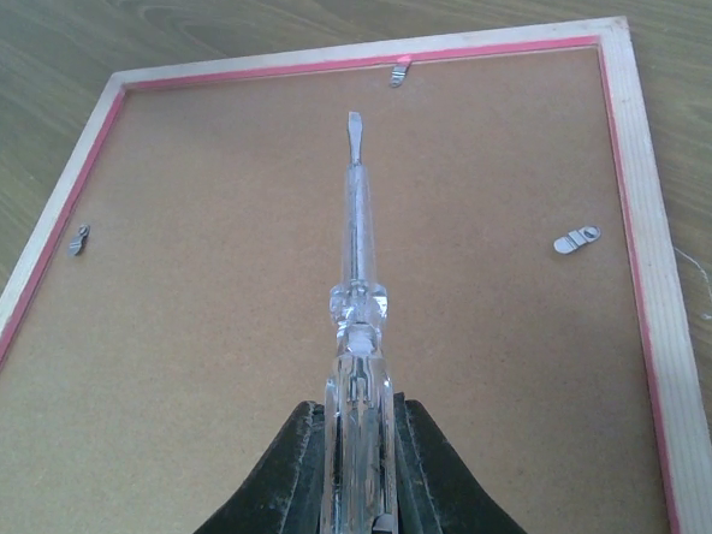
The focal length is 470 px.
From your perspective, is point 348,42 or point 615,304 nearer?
point 615,304

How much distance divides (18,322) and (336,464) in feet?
0.88

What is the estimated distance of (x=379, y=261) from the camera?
0.23 metres

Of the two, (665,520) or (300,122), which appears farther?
(300,122)

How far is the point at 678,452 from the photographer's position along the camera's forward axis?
16.5 centimetres

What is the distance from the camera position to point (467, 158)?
24.7cm

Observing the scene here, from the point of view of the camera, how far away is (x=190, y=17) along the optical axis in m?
0.38

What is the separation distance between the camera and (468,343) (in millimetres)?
203

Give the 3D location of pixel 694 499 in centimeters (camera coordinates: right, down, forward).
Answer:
(11.6, 8.0, 15.8)

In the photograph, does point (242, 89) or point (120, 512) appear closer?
point (120, 512)

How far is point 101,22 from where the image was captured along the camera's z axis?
16.31 inches

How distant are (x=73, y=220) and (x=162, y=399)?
0.486ft

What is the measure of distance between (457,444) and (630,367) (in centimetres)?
7.5

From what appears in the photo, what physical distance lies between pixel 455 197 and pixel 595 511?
14.6 centimetres

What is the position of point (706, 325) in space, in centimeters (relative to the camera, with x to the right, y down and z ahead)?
(14.0, 2.3, 18.6)

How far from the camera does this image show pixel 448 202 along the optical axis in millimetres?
237

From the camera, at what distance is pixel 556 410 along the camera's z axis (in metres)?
0.18

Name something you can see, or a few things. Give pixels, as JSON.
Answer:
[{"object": "screwdriver", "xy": [356, 218]}]
